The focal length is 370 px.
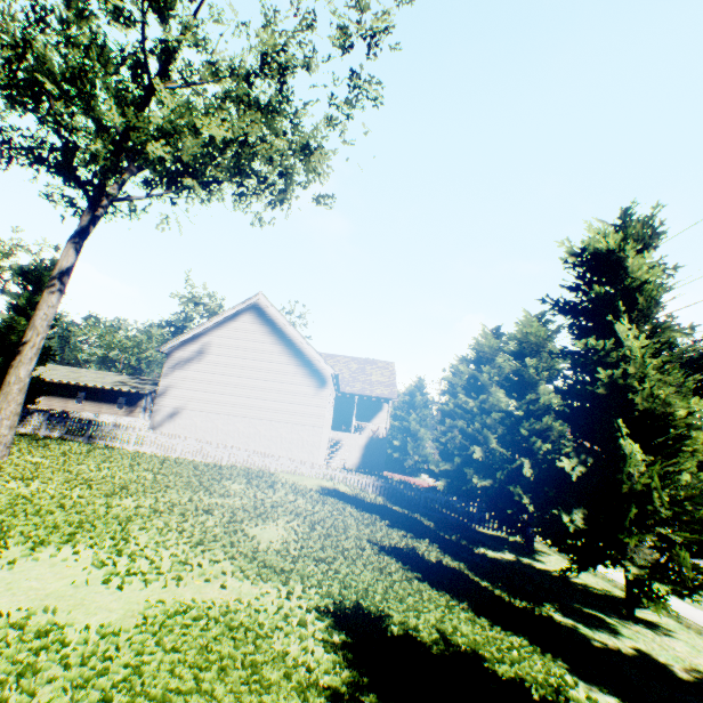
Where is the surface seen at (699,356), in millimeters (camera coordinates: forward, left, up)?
(52931, -50817, -822)

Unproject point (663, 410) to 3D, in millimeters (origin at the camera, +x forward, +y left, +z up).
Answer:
(9748, -8400, -1595)

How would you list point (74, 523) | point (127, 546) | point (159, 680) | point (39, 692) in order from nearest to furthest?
point (39, 692) < point (159, 680) < point (127, 546) < point (74, 523)

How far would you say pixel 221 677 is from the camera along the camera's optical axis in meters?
3.80

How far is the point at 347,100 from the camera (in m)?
15.5

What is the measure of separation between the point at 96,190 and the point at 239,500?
12922mm

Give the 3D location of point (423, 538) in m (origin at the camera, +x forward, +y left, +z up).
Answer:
(12.34, -2.45, -6.34)

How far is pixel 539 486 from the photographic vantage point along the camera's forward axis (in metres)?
10.8

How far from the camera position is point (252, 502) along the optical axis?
11.7 meters

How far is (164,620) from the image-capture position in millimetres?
4604

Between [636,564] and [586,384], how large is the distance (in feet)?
16.4

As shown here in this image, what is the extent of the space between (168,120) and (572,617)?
24.7 metres

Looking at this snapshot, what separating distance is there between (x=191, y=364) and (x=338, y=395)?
14145 millimetres

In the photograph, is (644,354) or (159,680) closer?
(159,680)

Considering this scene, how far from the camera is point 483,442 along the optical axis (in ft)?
69.7

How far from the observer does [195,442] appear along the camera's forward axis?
788 inches

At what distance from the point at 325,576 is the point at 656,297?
11.9m

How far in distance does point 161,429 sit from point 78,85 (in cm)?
1670

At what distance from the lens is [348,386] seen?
3300 centimetres

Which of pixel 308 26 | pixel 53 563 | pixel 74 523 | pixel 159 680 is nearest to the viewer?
pixel 159 680

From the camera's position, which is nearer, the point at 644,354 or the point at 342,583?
the point at 342,583

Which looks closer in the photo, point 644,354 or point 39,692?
point 39,692

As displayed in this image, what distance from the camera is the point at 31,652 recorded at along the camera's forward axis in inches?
141
